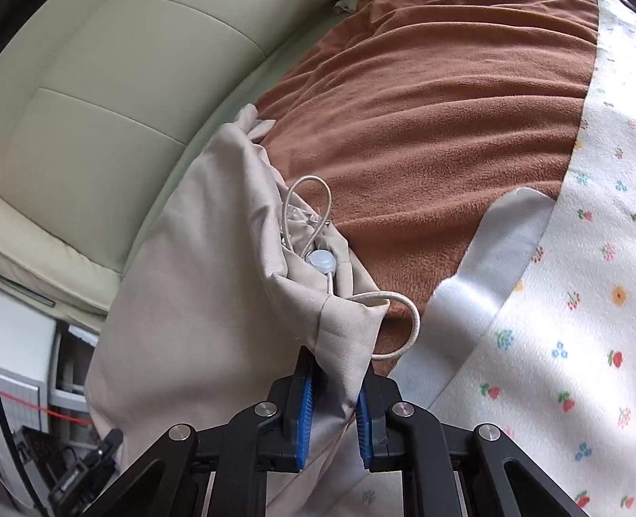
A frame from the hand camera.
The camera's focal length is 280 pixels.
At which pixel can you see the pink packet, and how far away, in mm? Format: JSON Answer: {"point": null, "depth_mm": null}
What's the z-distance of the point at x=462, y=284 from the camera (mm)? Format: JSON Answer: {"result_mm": 100}
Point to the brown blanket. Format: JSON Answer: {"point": [445, 119]}
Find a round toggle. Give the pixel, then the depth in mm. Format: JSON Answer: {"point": [322, 261], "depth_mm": 121}
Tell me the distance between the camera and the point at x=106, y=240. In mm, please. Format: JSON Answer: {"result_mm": 350}
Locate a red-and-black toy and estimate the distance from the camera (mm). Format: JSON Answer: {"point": null, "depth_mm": null}
